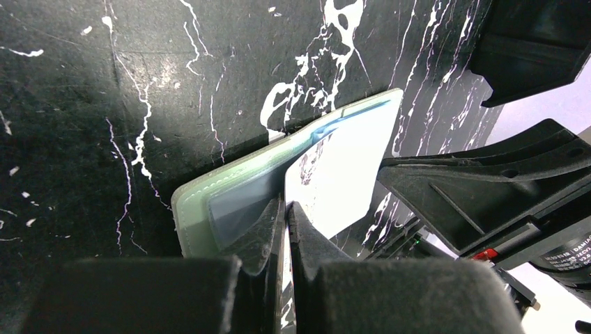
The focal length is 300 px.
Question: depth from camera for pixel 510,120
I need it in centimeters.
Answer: 53.6

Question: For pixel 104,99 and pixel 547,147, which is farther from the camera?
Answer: pixel 547,147

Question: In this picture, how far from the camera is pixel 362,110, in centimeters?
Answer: 17.5

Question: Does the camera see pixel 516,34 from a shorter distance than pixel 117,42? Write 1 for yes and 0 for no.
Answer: 0

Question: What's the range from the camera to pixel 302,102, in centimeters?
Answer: 14.1

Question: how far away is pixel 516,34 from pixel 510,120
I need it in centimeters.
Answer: 36.0

